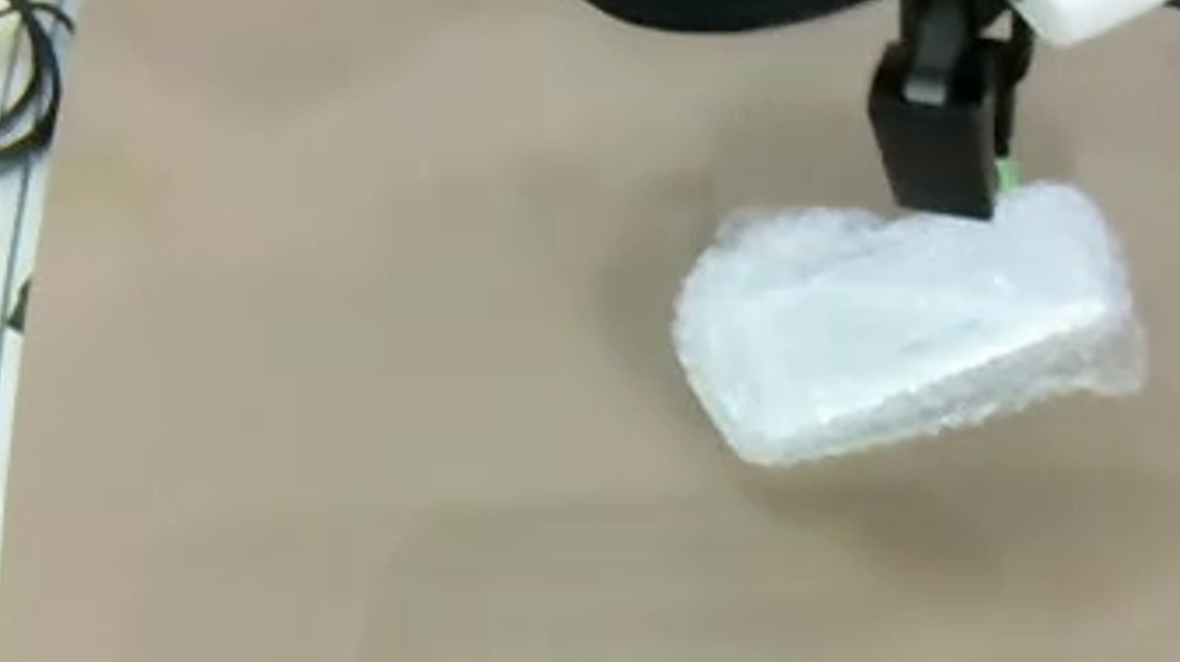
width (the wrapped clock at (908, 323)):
7.5 cm
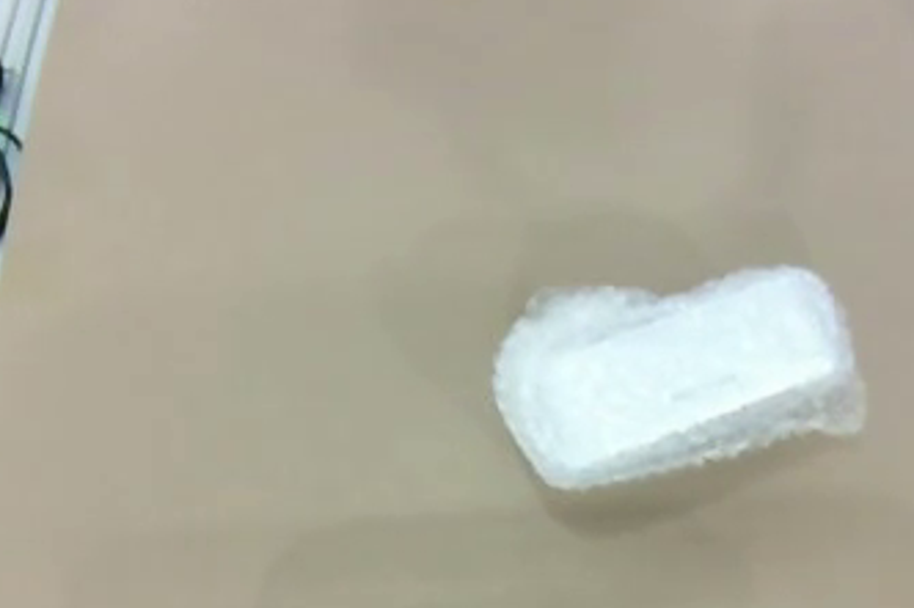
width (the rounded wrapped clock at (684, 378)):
7.4 cm
